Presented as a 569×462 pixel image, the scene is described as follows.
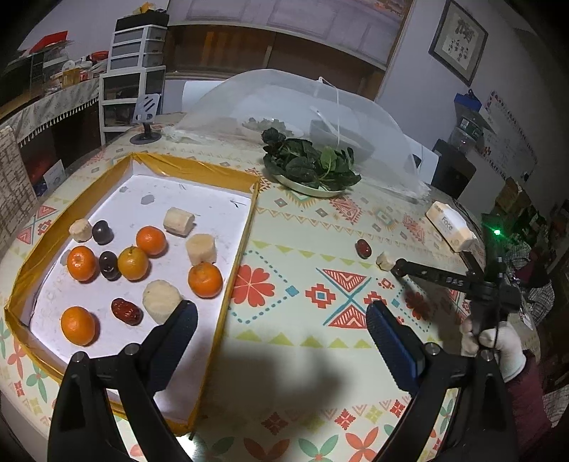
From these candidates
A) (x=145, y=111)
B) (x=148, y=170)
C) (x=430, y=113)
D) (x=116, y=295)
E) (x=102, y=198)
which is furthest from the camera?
(x=430, y=113)

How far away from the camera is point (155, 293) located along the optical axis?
0.506 feet

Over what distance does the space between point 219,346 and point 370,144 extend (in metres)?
0.578

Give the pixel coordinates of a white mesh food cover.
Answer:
[285, 103]

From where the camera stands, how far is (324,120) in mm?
530

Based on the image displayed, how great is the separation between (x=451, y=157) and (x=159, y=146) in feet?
5.842

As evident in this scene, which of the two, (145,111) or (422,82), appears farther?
(422,82)

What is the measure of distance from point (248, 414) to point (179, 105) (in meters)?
1.666

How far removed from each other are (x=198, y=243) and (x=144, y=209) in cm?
12.0

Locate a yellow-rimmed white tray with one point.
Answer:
[245, 227]

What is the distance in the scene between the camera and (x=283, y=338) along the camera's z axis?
7.68 inches

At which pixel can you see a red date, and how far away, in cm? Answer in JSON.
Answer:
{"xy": [126, 312], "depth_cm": 14.7}

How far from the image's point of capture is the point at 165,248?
22.3 centimetres

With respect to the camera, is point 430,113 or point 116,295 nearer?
point 116,295

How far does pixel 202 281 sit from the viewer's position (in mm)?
184

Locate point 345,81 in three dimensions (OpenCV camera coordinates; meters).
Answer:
(0.442, -1.111, 1.179)

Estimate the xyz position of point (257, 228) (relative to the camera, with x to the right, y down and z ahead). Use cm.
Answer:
(-3.4, -1.7, 29.2)

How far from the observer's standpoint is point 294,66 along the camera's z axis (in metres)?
1.120

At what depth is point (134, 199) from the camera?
0.853 ft

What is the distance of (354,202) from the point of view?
1.383ft
